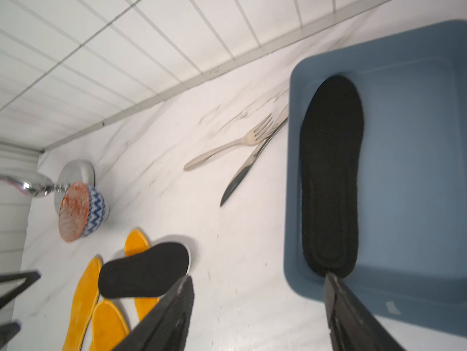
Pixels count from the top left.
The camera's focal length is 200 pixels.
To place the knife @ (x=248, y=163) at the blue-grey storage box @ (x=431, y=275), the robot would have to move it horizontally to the right in the image.
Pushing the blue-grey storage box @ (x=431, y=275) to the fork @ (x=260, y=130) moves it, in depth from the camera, farther
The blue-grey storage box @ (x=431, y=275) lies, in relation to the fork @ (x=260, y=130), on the right side of it in the image.
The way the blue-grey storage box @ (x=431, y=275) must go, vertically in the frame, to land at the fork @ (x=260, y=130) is up.
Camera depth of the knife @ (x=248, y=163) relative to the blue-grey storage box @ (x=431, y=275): farther.
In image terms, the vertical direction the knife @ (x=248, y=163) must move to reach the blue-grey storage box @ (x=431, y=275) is down.
